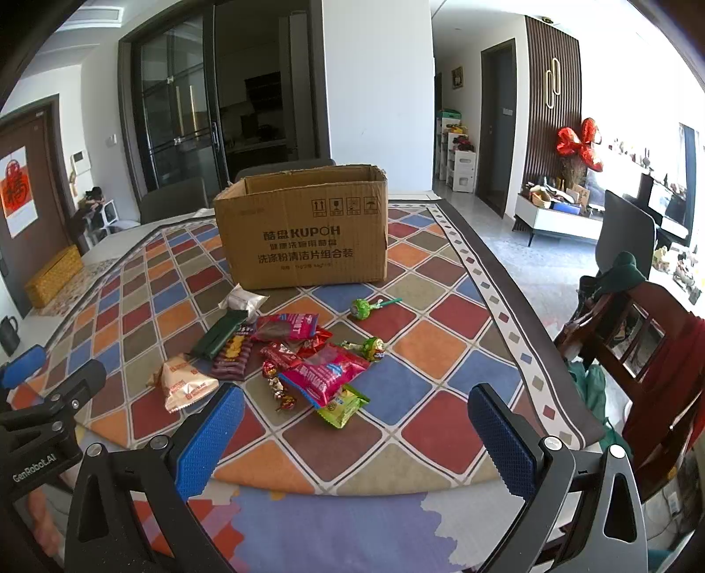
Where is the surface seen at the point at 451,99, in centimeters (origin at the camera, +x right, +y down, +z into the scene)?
(152.2, -327.6, 325.2)

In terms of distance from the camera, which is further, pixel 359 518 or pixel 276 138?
pixel 276 138

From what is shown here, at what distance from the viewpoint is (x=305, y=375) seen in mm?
244

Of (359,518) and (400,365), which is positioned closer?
(359,518)

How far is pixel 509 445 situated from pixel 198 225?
85.9 centimetres

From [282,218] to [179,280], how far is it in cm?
28.1

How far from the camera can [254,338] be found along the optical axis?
0.298 meters

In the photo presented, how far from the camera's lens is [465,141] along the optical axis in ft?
9.831

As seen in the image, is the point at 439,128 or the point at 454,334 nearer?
the point at 454,334

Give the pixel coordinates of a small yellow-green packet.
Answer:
(344,408)

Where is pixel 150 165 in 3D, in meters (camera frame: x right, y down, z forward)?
(-1.546, -1.032, 1.398)

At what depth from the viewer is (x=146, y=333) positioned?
0.329m

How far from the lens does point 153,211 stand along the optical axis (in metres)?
0.880

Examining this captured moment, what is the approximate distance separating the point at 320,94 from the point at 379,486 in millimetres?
1617

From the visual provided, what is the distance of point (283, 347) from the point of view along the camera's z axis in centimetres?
28.3

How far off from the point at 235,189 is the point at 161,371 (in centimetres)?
29.5

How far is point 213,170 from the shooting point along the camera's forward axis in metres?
1.510

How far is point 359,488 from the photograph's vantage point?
6.87 inches

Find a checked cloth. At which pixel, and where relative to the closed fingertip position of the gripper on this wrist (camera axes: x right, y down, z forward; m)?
(422, 336), offset (0.076, 0.001, 0.182)

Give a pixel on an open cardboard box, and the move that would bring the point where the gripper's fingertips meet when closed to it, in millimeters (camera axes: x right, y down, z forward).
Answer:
(304,237), offset (-69, -122, 213)
